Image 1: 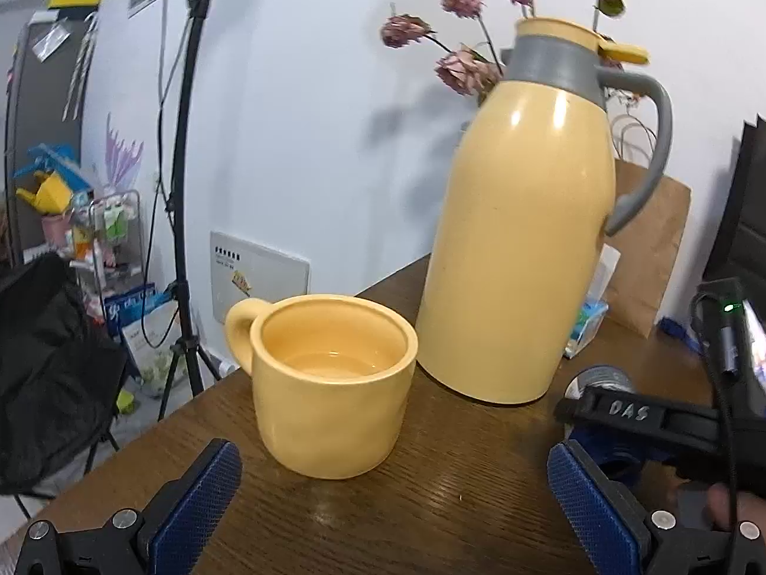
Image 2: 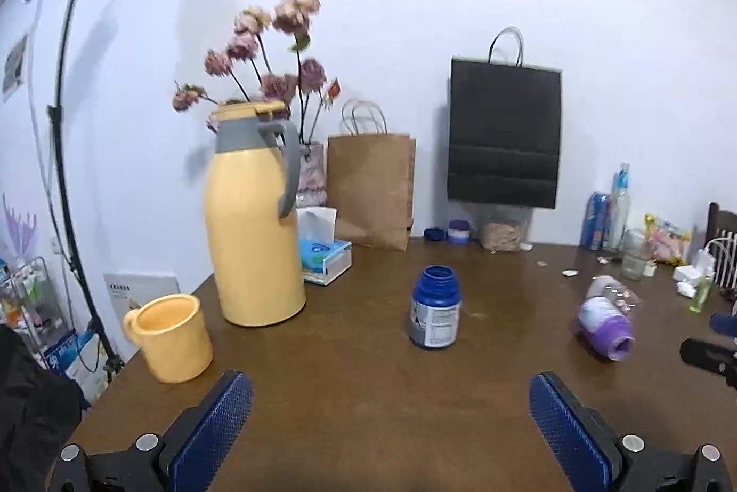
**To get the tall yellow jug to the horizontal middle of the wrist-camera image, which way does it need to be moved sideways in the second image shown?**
Right.

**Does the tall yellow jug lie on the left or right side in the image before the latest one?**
Right.

